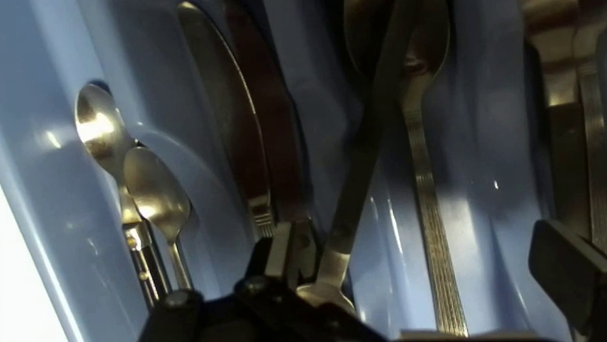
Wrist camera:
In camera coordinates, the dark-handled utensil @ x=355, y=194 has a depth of 19cm.
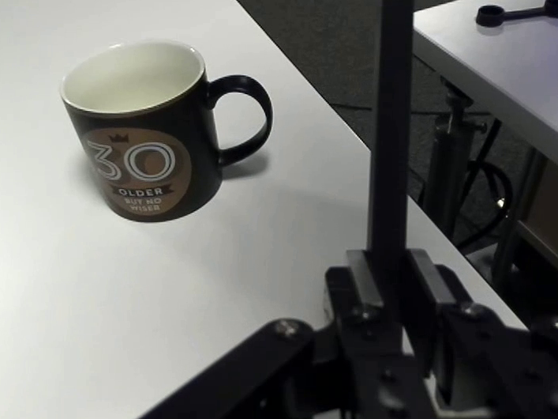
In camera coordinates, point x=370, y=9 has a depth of 220cm.
